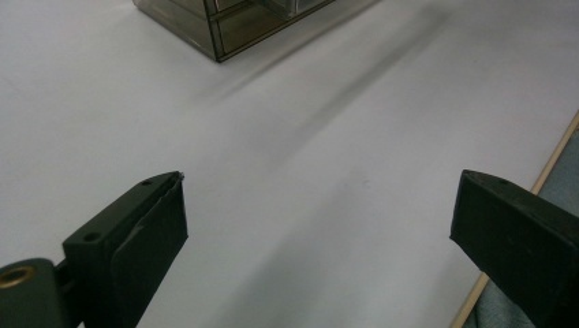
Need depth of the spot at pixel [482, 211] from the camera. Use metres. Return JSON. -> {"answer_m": 0.084}
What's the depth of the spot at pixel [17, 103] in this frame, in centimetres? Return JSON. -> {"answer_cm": 21.3}
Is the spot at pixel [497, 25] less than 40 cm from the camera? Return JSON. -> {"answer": true}
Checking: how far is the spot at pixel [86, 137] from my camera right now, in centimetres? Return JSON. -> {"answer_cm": 19.6}
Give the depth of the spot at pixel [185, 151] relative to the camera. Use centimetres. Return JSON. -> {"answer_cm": 19.1}
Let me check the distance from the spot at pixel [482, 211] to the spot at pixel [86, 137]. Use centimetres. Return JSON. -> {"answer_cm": 22.3}
